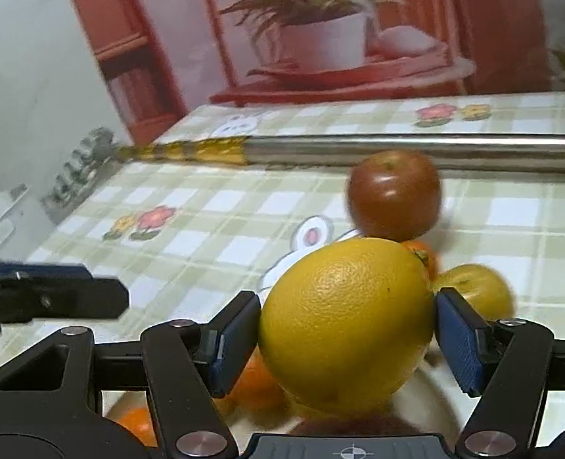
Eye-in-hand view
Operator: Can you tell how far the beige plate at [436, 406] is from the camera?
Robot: roughly 20 cm
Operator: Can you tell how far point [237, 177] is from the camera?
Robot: roughly 50 cm
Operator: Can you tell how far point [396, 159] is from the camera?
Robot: roughly 32 cm
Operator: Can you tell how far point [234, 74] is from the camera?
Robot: roughly 84 cm
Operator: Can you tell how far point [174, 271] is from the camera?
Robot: roughly 40 cm
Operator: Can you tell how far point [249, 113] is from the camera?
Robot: roughly 67 cm
